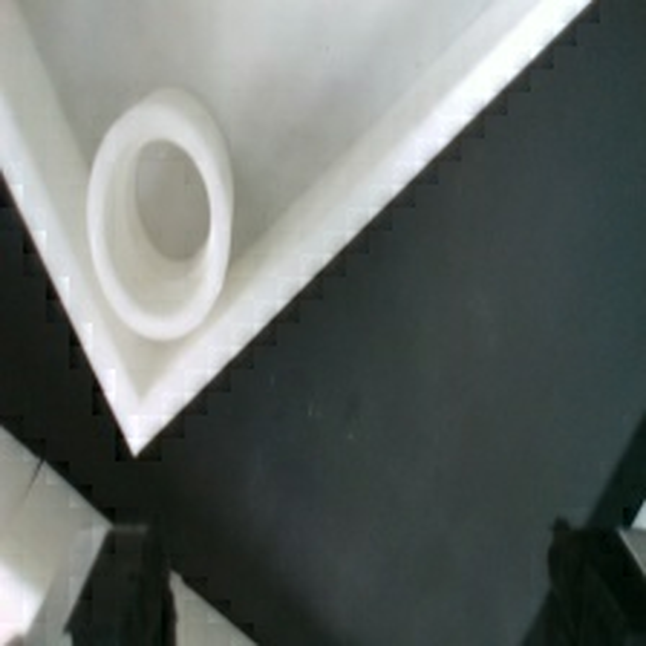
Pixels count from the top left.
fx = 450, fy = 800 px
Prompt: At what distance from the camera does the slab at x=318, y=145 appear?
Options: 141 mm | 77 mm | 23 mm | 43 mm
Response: 141 mm

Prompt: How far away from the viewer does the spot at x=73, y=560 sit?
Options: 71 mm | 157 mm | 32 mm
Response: 71 mm

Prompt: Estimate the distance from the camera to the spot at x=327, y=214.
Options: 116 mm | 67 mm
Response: 116 mm

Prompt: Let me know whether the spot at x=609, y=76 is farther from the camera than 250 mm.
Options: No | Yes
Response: No

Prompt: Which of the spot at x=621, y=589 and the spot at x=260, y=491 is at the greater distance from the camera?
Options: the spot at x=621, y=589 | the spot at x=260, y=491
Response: the spot at x=260, y=491

